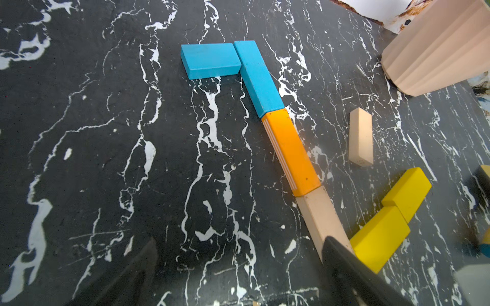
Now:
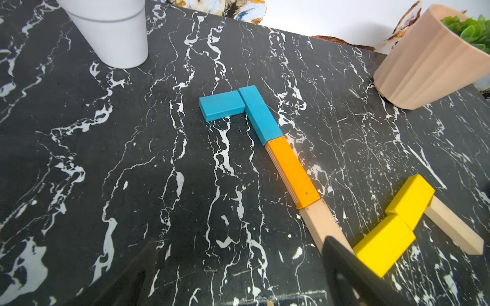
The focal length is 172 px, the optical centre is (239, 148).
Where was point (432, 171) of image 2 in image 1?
[426, 162]
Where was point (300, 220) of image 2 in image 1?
[296, 209]
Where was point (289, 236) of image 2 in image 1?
[283, 226]
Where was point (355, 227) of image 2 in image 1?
[351, 218]
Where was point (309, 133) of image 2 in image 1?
[312, 109]
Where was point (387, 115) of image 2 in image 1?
[391, 100]
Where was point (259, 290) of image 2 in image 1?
[244, 290]
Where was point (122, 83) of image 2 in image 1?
[67, 6]
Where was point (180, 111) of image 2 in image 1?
[154, 60]
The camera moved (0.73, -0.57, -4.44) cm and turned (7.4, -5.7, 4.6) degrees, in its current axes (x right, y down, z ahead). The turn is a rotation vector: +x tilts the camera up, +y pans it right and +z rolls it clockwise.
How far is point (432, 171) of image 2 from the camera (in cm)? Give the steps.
Match in image 1: (426, 162)
Lens distortion: small
With the camera's turn undone = (426, 162) rotated by (-7.4, 5.7, -4.6) degrees = (473, 170)
Disparity in x = 473 - 432 = 41 px
Pixels from centre = 473 - 239 = 234 px
Depth = (focal length * move right - pixels from centre * move ahead) / disparity = (172 * 0.73 - 234 * (-4.44)) / 41 = (125.56 - (-1038.96)) / 41 = 1164.52 / 41 = 28.4 cm
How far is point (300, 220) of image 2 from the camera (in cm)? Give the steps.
Match in image 1: (296, 209)
Lens distortion: small
With the camera's turn undone = (296, 209) rotated by (-7.4, 5.7, -4.6) degrees = (326, 233)
Disparity in x = 326 - 300 = 26 px
Pixels from centre = 326 - 239 = 87 px
Depth = (focal length * move right - pixels from centre * move ahead) / disparity = (172 * 0.73 - 87 * (-4.44)) / 26 = (125.56 - (-386.28)) / 26 = 511.84 / 26 = 19.7 cm
